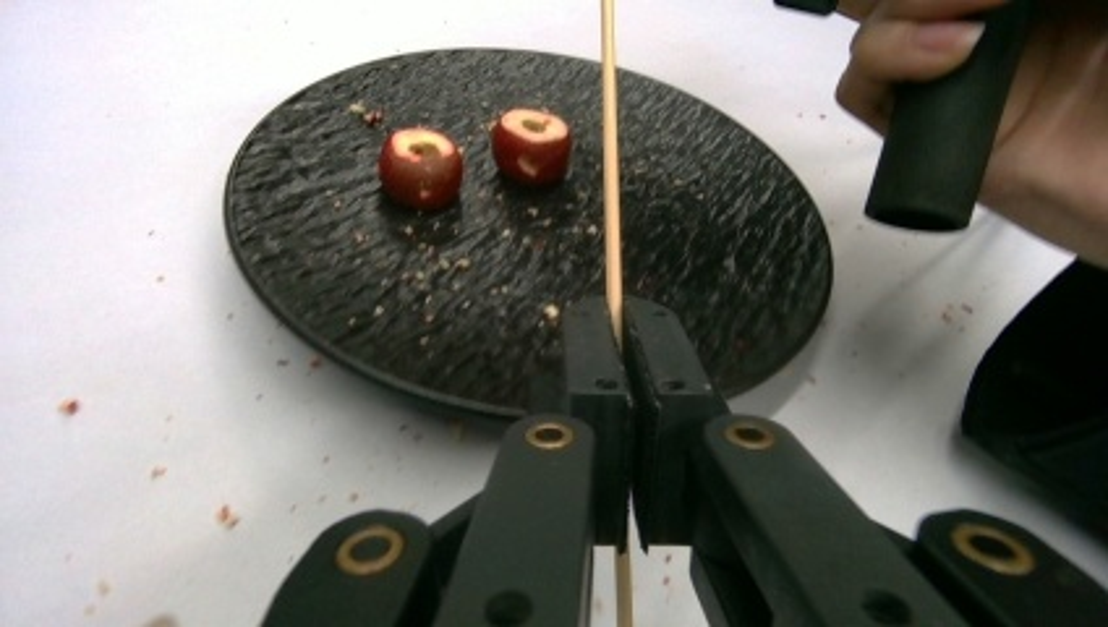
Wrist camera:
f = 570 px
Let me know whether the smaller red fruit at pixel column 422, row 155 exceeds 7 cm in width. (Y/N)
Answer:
N
